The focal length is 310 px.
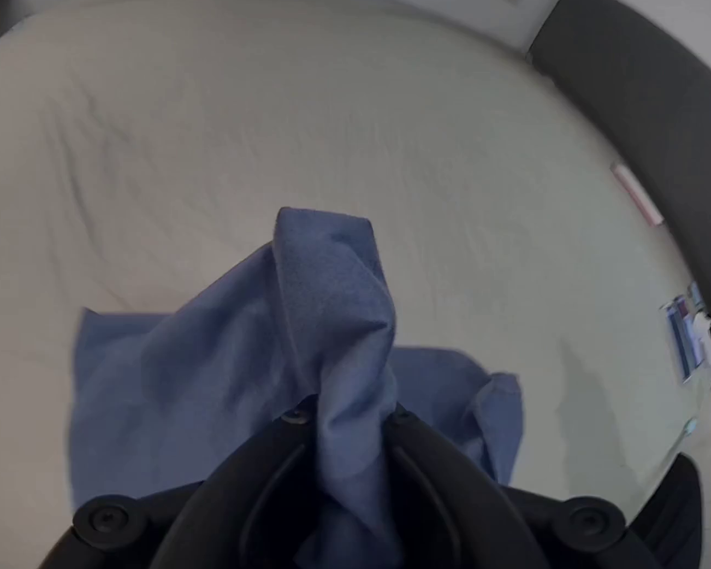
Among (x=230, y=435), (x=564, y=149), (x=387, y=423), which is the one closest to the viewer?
(x=387, y=423)

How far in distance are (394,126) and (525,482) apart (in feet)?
1.292

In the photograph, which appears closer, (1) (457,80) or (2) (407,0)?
(1) (457,80)

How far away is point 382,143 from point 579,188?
1.304 feet

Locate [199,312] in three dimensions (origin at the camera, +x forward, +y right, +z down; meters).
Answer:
(0.155, -0.085, 0.016)

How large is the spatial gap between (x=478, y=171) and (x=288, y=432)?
1.211 feet

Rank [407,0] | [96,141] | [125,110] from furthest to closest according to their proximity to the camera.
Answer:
[407,0], [125,110], [96,141]

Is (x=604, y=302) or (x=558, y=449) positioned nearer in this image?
(x=558, y=449)

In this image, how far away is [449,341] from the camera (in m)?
0.232

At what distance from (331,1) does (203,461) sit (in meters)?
0.918

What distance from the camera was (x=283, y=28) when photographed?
414 millimetres

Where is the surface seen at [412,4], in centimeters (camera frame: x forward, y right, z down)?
(79.5, 20.9, -99.6)

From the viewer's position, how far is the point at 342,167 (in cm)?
28.4

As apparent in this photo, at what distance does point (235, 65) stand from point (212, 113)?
4.73 inches

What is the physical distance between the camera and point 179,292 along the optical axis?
188 mm

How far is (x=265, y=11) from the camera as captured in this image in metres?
0.445

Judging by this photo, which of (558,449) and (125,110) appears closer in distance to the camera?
(558,449)

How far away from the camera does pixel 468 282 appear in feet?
0.870

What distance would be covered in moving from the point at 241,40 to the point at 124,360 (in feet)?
1.563

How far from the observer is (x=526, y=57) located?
956 mm

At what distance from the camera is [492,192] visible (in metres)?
0.341

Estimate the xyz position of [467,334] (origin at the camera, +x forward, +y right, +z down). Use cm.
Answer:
(24.0, 9.0, 4.1)

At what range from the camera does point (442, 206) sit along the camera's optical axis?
300mm
